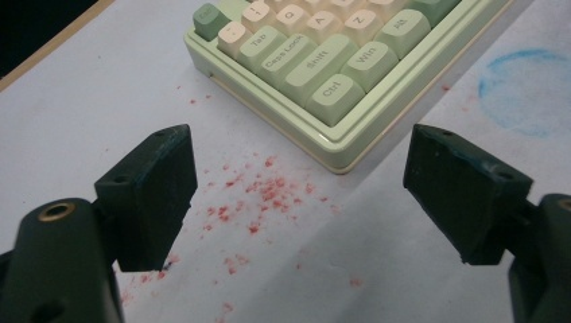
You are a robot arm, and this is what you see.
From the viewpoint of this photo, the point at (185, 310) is 5.2 in away.
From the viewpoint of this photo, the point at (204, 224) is 5.9 in away.
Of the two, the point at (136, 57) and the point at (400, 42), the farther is the point at (136, 57).
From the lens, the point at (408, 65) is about 5.2 in away.
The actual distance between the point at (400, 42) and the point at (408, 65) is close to 0.4 in.
